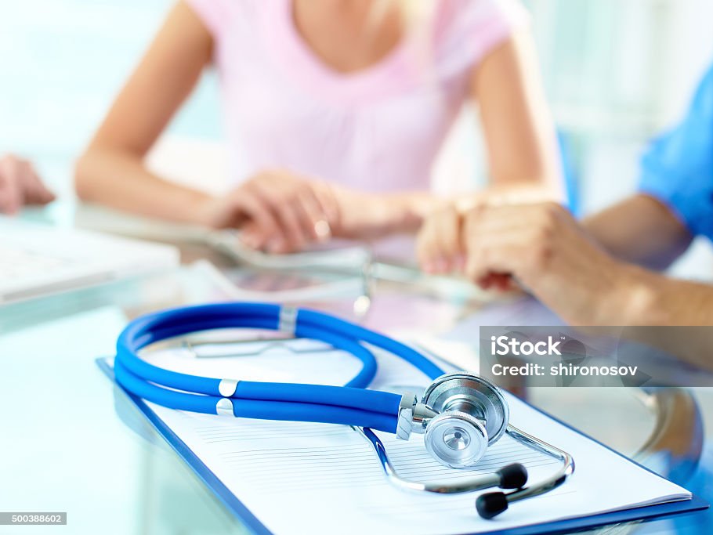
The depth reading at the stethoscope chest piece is 0.600 meters.
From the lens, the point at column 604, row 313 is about 0.889 meters away.
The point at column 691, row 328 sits 0.853 meters from the camera.
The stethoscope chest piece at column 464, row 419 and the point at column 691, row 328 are 0.314 meters apart.
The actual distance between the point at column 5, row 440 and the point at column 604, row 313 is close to 0.454 meters.
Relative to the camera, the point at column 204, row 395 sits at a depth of 0.652 meters.
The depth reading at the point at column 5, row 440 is 0.649 meters.
